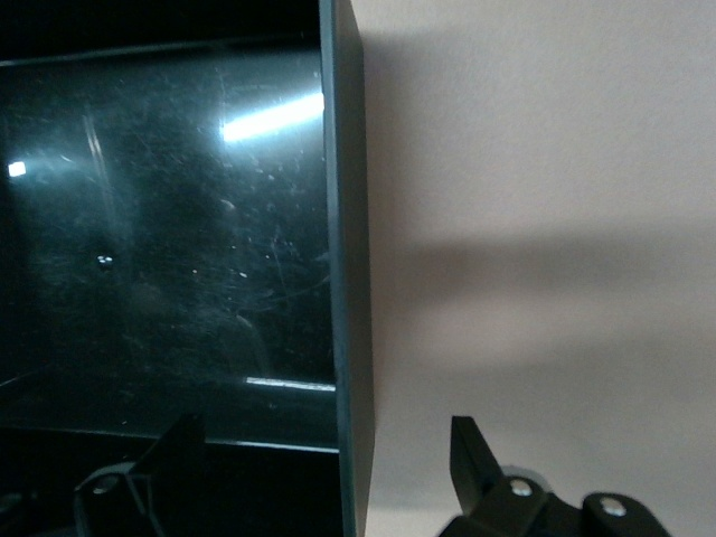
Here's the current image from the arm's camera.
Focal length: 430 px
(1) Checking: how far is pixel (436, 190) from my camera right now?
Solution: roughly 8.4 in
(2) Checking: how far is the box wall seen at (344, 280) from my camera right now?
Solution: roughly 4.9 in
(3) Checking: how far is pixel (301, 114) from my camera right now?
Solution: roughly 8.5 in
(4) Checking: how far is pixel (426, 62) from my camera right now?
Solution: roughly 8.0 in
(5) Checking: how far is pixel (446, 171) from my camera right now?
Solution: roughly 8.3 in
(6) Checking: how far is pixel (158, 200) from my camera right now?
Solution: roughly 9.4 in
